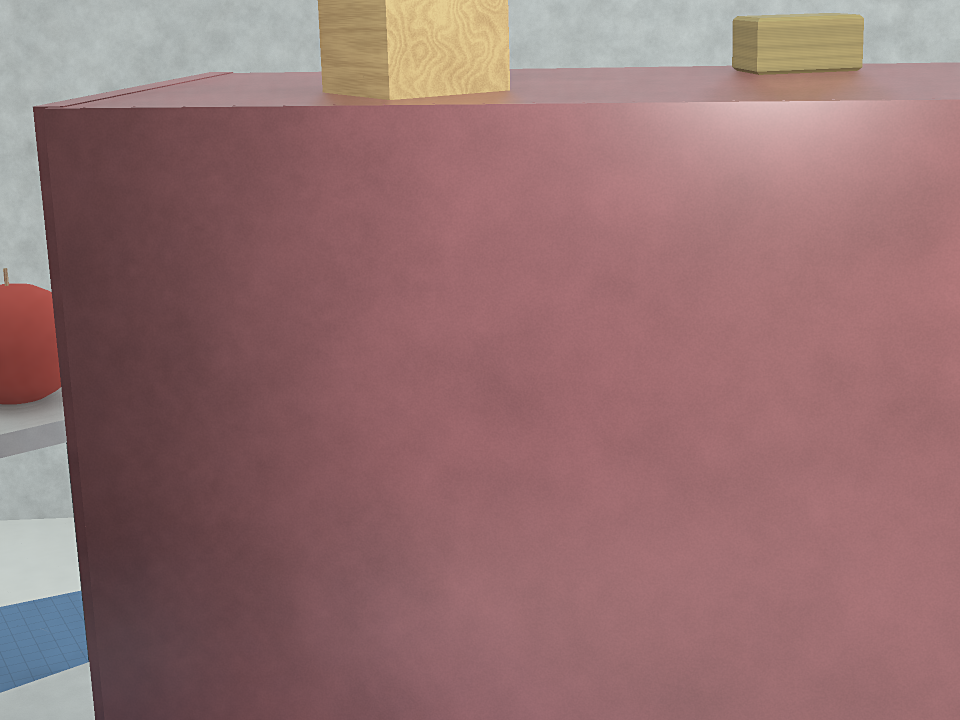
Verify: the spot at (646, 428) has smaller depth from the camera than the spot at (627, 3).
yes

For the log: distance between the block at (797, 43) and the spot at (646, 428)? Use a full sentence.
The estimated distance from the spot at (646, 428) to the block at (797, 43) is 18.6 centimetres.

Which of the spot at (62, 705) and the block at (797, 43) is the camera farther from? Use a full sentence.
Depth comparison of the spot at (62, 705) and the block at (797, 43): the farther is the spot at (62, 705).

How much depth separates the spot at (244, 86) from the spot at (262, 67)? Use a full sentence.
The range offset of the spot at (262, 67) beyond the spot at (244, 86) is 256.9 centimetres.

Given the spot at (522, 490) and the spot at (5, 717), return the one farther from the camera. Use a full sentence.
When the spot at (522, 490) and the spot at (5, 717) are compared by camera distance, the farther is the spot at (5, 717).

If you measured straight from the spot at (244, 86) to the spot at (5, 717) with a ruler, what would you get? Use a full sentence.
Between the spot at (244, 86) and the spot at (5, 717), the distance is 55.0 centimetres.

